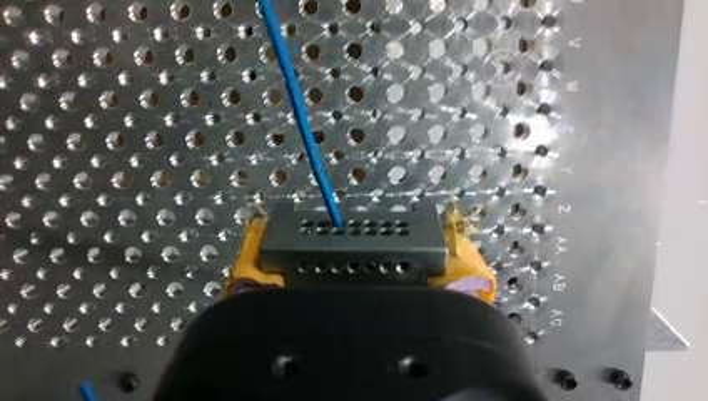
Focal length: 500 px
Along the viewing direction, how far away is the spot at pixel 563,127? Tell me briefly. The spot at pixel 563,127 sits about 24.9 centimetres away.
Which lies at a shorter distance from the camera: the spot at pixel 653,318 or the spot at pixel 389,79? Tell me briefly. The spot at pixel 389,79 is closer.
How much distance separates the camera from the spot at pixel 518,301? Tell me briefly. Around 26.9 centimetres.
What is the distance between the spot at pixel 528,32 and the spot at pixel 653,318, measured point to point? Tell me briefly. They're about 17.9 centimetres apart.
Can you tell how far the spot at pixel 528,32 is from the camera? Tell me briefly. Looks like 24.1 centimetres.
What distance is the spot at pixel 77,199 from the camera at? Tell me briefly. About 26.5 centimetres.
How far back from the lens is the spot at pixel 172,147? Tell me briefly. Its depth is about 25.7 centimetres.
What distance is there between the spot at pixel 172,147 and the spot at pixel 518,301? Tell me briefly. I get 19.9 centimetres.
